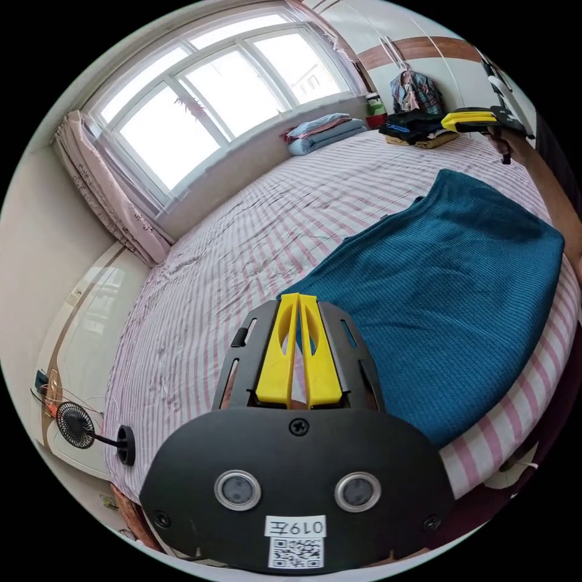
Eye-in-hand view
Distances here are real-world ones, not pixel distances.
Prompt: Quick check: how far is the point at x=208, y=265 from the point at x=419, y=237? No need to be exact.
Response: Just about 31 inches.

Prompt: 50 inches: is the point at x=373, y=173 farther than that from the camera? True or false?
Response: false

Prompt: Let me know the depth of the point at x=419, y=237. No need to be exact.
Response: Depth: 10 inches.

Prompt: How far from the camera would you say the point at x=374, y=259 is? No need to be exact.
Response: It's 11 inches away.

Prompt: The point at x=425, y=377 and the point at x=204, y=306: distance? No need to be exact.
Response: Approximately 24 inches.

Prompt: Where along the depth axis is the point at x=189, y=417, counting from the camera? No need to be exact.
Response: About 12 inches from the camera.

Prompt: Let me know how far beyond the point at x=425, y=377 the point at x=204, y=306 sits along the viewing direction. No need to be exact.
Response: About 15 inches further away.

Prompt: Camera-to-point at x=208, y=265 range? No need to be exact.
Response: About 28 inches.

